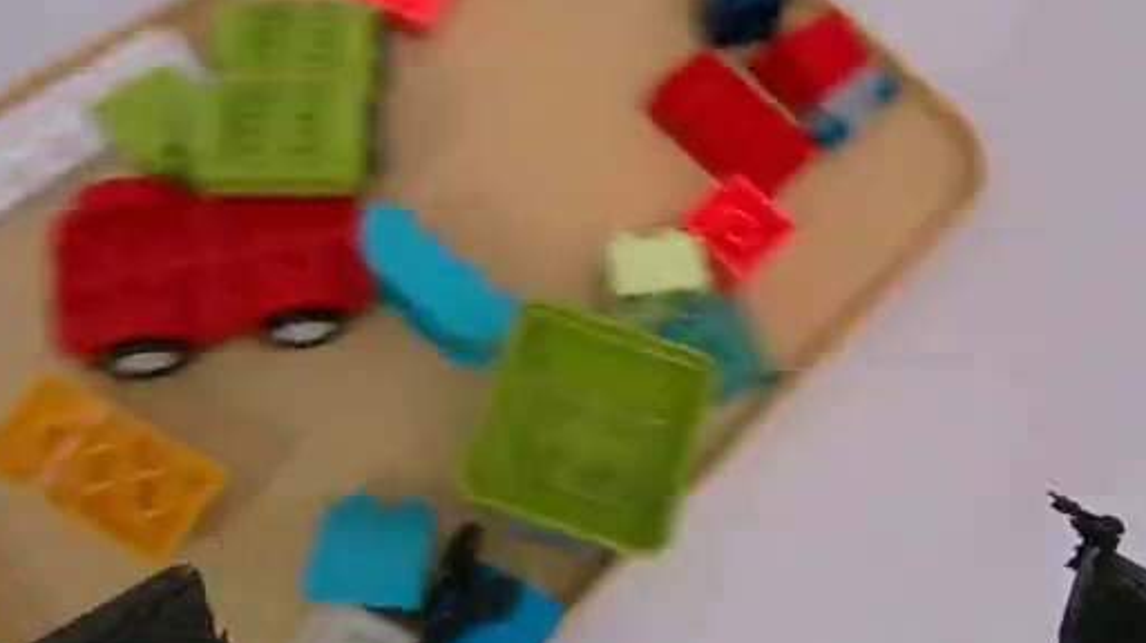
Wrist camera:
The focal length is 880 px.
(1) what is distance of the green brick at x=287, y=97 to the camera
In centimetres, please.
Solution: Around 29.3 centimetres.
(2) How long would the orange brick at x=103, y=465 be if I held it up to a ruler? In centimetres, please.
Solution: Around 6.4 centimetres.
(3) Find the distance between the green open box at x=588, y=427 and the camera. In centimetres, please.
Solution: Around 27.7 centimetres.
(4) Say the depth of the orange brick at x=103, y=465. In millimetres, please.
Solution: Around 252 millimetres.
